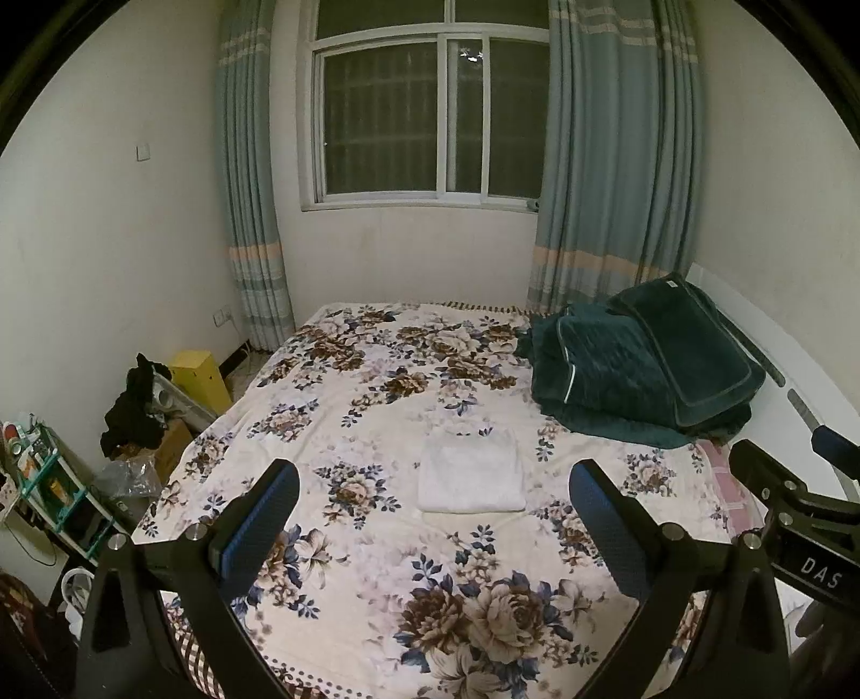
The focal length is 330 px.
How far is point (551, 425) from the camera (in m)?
0.903
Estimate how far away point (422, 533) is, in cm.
63.2
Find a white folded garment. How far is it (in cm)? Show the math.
Position in the image: (472, 478)
Opposite edges: (418, 473), (522, 469)
Size in the image = sqrt((522 - 418)^2 + (473 - 469)^2) = 104 px
Actual size ≈ 25.5 cm
Distance = focal length * actual size / size in the image = 330 * 25.5 / 104 = 80.9 cm
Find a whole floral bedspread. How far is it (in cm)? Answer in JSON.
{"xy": [375, 408], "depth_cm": 94.7}
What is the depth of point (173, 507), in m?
0.619
